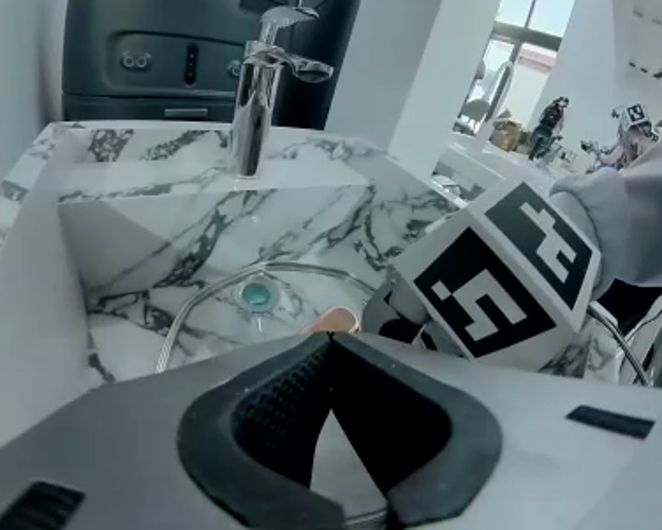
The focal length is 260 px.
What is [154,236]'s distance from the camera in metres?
0.244

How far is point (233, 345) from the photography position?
0.276 metres

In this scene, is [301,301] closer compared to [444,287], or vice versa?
[444,287]

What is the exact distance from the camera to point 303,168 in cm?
34.9

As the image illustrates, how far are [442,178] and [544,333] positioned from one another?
71.4 centimetres

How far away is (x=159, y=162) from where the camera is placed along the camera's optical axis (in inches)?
9.96

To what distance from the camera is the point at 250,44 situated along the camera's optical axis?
0.193 m

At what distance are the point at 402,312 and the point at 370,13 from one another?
64.7 centimetres

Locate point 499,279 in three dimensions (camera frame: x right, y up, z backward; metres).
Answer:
(0.065, -0.008, -0.095)

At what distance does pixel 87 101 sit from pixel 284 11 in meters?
0.521

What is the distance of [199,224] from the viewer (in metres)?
0.265

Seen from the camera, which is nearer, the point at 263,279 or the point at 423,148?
the point at 263,279

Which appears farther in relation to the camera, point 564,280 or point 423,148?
point 423,148

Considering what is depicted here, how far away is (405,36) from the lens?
39.1 centimetres

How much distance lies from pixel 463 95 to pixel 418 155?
7.49 inches

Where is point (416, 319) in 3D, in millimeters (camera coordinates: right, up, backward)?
(59, -39, -183)

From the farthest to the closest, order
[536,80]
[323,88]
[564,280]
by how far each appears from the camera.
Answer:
[536,80] > [323,88] > [564,280]

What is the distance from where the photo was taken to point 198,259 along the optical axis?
299 mm

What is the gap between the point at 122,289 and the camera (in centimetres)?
26.6

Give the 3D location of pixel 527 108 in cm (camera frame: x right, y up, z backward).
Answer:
(346.8, 254.0, -347.0)

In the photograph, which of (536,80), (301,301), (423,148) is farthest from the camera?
(536,80)

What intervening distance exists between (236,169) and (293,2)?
0.546m

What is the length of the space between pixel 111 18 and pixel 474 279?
675 mm
